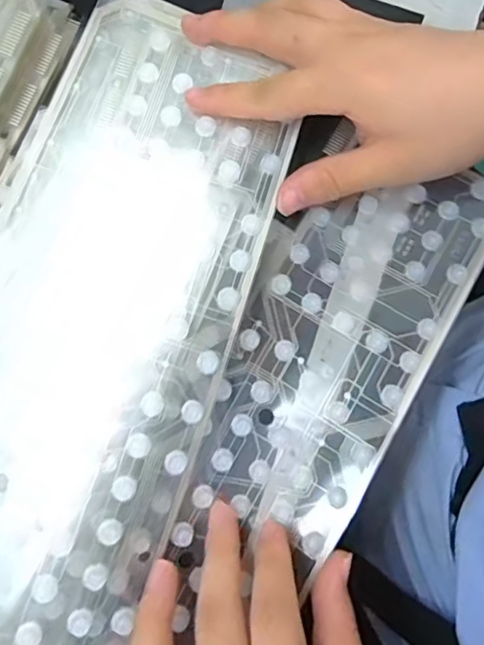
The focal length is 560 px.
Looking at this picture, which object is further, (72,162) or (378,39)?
(72,162)

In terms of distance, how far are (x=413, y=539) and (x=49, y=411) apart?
25.1 cm

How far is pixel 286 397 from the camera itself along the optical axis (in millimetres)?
299

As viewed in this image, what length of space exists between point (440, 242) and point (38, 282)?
0.683 ft

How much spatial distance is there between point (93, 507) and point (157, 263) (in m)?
0.114

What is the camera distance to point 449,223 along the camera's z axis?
0.292 meters

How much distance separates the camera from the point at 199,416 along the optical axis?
27.8cm

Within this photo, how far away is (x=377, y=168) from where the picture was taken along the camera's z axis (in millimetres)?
250

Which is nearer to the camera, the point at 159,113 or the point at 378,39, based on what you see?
the point at 378,39

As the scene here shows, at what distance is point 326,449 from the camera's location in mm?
296

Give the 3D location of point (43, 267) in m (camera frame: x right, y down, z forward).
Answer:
(-0.099, -0.030, 0.278)

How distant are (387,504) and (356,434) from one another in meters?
0.150

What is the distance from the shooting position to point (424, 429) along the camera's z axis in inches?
15.35

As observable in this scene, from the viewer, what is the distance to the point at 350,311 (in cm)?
29.7

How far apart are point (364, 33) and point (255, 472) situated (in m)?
0.220

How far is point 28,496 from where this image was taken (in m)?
0.277

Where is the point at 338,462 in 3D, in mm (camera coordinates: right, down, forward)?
(48, 65, 294)

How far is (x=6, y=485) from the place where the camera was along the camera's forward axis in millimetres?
278

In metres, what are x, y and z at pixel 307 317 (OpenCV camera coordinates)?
(0.035, -0.005, 0.298)

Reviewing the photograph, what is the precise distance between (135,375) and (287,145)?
0.135 metres
